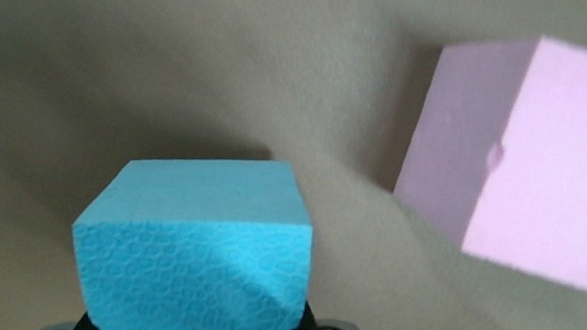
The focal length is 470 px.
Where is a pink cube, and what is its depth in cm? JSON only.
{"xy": [522, 171], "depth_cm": 12.4}
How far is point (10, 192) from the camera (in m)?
0.19
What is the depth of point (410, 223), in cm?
18.8
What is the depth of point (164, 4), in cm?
17.8
